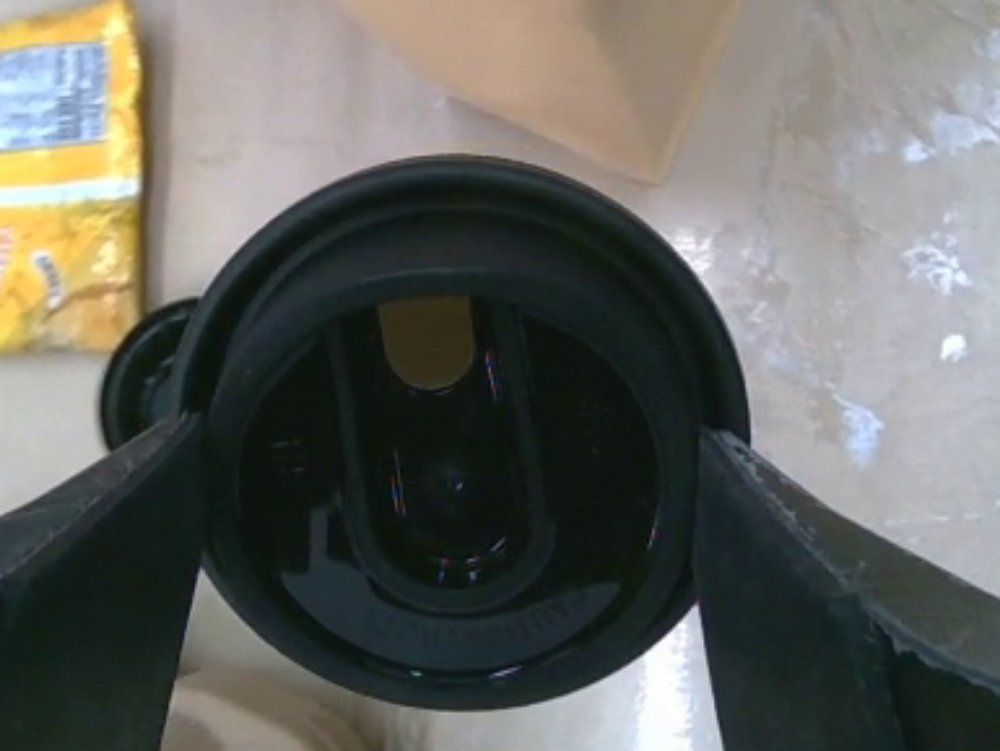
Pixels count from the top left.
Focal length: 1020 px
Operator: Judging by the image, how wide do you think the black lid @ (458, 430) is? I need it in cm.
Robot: 7.7 cm.
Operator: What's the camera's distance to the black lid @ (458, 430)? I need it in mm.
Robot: 145 mm.
